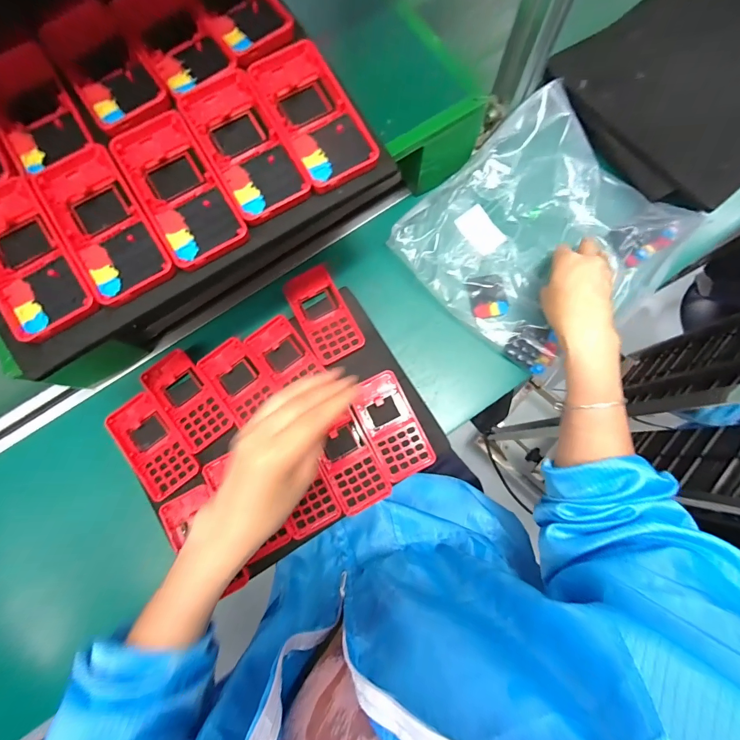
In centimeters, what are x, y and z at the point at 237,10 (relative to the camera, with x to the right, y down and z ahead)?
(-12.1, -32.8, 32.9)

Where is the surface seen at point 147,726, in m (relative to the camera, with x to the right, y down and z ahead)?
(-0.163, 0.260, 0.263)

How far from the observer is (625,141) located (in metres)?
0.49

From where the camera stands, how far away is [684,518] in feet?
1.12

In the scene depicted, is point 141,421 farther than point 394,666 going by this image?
Yes

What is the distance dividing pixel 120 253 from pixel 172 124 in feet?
0.38

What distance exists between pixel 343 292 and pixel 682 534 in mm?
422

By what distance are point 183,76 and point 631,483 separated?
1.790ft

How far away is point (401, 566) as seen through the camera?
40.4 centimetres

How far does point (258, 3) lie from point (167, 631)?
537 millimetres

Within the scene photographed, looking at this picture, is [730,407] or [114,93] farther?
[730,407]

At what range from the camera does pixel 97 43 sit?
1.042ft

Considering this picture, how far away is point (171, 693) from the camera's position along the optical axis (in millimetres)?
280

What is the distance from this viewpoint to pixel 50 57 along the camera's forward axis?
0.31 meters

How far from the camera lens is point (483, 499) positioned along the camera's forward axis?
1.778 ft

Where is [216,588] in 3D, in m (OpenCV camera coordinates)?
(-0.116, 0.165, 0.273)

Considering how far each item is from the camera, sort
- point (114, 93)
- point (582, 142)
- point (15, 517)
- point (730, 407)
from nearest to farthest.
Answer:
point (114, 93) < point (730, 407) < point (582, 142) < point (15, 517)

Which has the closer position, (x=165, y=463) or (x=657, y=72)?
(x=165, y=463)

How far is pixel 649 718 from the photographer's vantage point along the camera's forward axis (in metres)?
0.18

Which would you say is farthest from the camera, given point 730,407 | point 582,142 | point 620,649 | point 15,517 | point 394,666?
point 15,517

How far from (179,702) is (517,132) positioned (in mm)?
674

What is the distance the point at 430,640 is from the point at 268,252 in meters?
0.45

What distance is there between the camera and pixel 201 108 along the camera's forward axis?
11.95 inches
